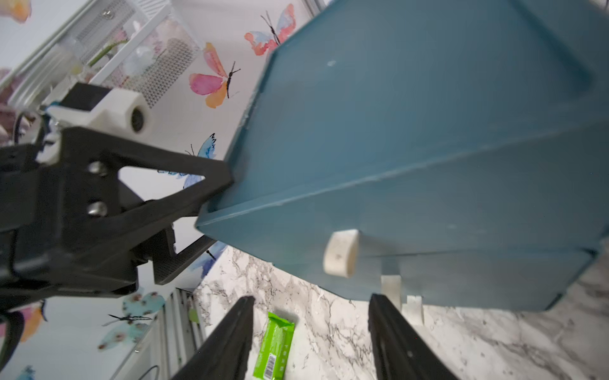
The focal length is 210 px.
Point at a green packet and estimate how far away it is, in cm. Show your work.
Pixel: (269, 352)
Endpoints: (261, 344), (289, 351)
Size in pixels = sqrt((289 - 261)**2 + (351 - 344)**2) = 29 px
True size ~ 4.1 cm
Distance from the camera = focal length * true size / size in pixels = 210 * 4.1 / 29 = 29.7 cm
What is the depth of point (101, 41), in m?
0.325
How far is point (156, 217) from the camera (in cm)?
10.6
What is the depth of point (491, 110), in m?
0.068
